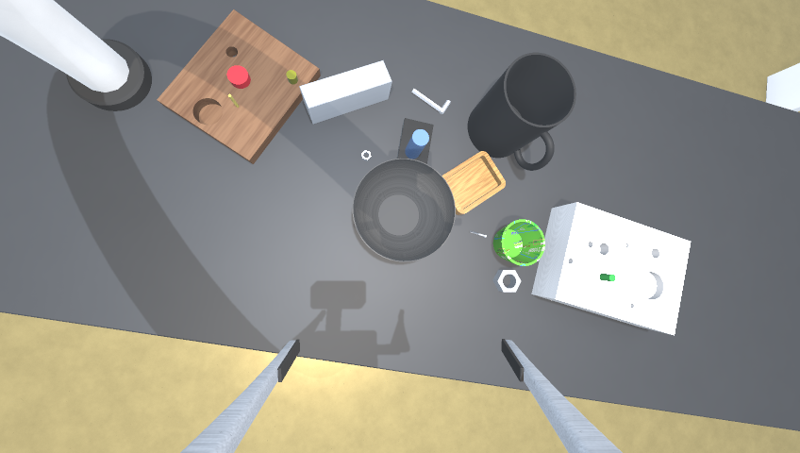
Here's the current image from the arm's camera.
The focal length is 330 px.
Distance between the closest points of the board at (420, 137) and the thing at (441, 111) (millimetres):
29 millimetres
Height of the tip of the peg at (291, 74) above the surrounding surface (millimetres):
13 millimetres
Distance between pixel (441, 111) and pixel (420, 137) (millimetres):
107 millimetres
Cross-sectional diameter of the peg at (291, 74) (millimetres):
13 millimetres
